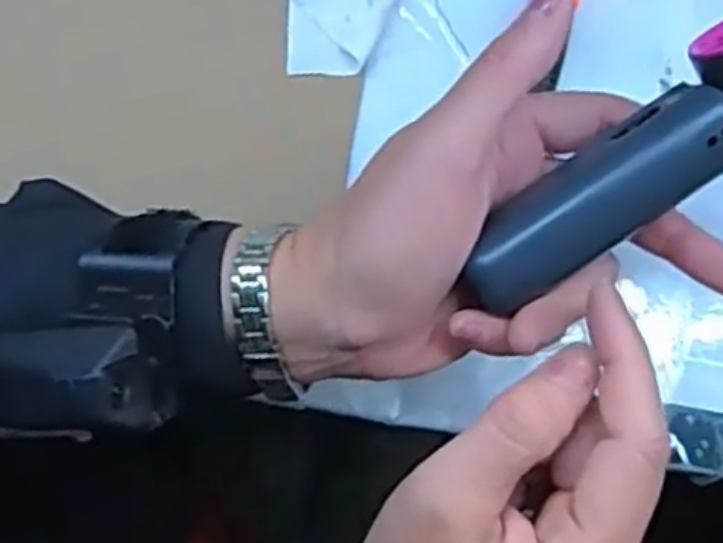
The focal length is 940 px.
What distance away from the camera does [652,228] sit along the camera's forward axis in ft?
1.06

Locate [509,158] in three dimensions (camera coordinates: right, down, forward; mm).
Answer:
(52, -40, 322)

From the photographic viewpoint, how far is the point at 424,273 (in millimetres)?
299

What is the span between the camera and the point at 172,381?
317mm

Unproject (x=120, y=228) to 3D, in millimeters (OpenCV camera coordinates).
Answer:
(-82, -15, 328)

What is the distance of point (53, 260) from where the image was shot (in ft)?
1.07

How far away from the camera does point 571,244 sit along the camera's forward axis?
30.6 centimetres

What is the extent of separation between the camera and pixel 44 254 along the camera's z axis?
32.9 centimetres

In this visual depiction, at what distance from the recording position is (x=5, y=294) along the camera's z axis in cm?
31.9

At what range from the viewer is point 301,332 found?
30.9cm

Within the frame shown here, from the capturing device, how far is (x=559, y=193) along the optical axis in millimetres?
305

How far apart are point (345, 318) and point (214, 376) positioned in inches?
2.09

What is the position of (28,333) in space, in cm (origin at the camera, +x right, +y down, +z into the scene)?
(-10.4, 1.9, 30.4)
